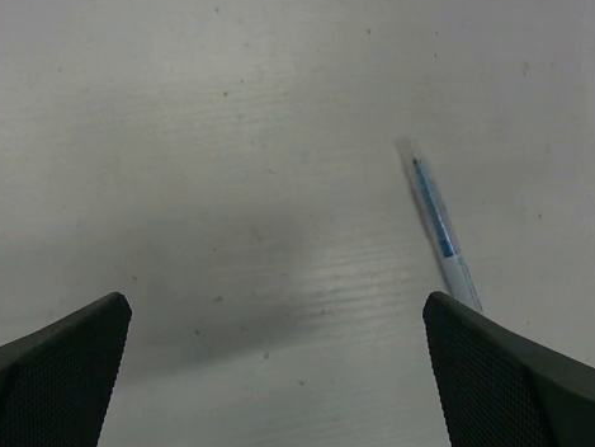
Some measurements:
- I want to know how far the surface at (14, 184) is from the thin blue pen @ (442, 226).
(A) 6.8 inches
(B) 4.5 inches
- (A) 6.8 inches
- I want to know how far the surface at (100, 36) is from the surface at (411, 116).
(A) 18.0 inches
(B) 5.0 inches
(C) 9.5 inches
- (B) 5.0 inches
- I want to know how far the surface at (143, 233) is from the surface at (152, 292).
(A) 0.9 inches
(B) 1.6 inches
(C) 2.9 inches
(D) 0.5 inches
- (A) 0.9 inches
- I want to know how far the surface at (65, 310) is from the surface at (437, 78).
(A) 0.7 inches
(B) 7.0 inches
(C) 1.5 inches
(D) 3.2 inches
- (B) 7.0 inches
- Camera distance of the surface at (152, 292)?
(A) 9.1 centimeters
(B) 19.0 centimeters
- (B) 19.0 centimeters
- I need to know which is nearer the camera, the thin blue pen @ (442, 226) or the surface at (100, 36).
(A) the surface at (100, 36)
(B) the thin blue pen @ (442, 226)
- (A) the surface at (100, 36)
